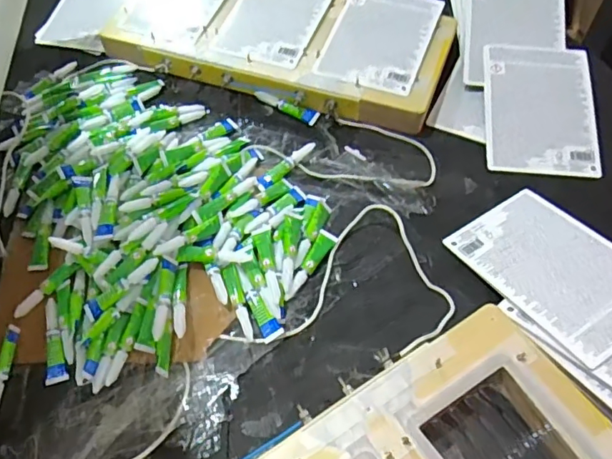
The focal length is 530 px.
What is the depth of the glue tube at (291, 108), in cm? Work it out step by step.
Edges: (256, 91), (317, 121)
True size ≈ 8.1 cm
Apparent size = √((317 - 256)² + (121 - 91)²) = 68 px
Depth = focal length · true size / apparent size = 530 · 8.1 / 68 = 63.1 cm
